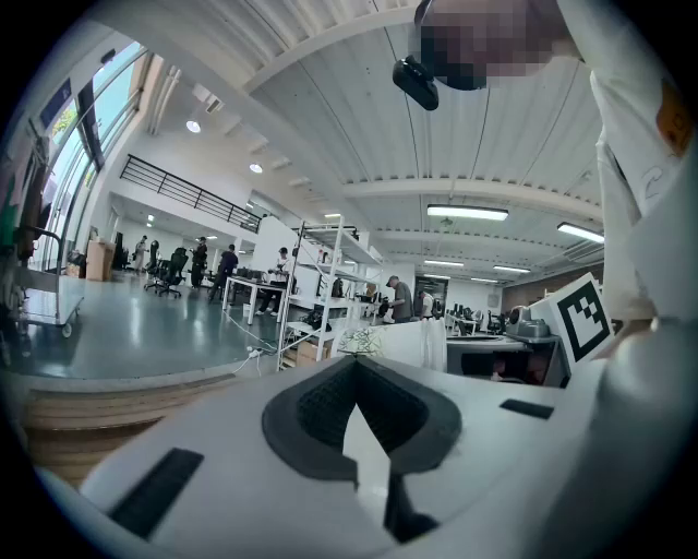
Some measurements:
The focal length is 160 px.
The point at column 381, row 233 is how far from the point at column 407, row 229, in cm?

Best guess: 70.3 cm.

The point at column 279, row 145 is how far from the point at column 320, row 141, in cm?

Best guess: 52.3 cm.

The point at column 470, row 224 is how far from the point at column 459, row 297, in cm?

Best guess: 404.0 cm.

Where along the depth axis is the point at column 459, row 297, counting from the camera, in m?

Roughly 6.001 m from the viewpoint.

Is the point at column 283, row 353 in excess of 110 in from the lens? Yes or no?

No

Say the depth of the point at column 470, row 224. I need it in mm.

Somewhere near 3000 mm.

